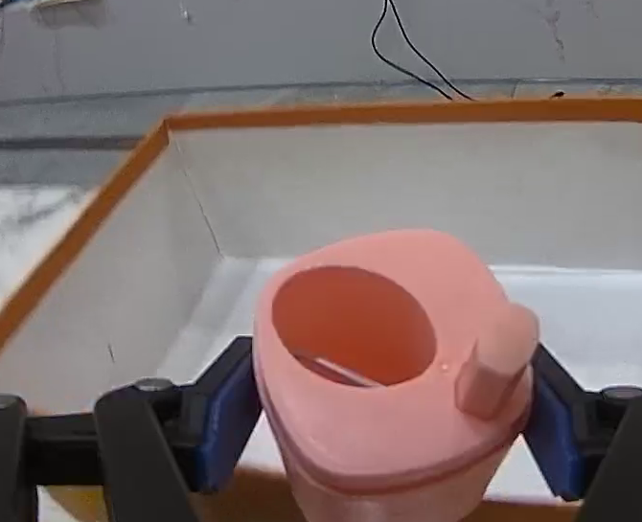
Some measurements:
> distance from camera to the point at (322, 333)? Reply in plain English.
About 0.14 meters.
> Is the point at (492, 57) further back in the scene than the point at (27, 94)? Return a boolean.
false
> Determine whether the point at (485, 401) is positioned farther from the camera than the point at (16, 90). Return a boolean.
false
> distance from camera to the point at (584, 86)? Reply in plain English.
Looks like 1.25 meters.
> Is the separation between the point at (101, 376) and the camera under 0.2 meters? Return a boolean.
false
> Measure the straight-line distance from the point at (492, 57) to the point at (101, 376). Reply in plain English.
1.13 meters
